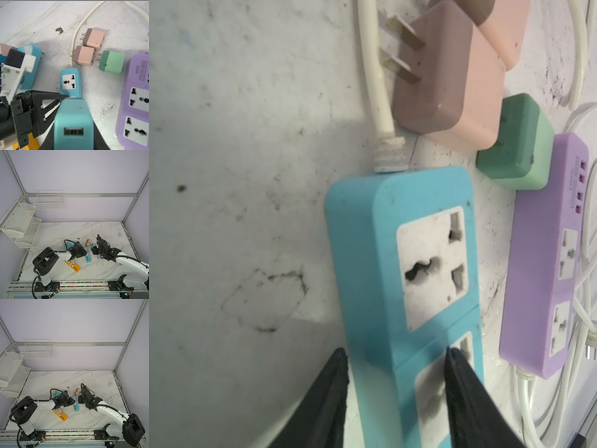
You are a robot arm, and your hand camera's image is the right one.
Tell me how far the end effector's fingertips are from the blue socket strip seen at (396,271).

About 40 mm

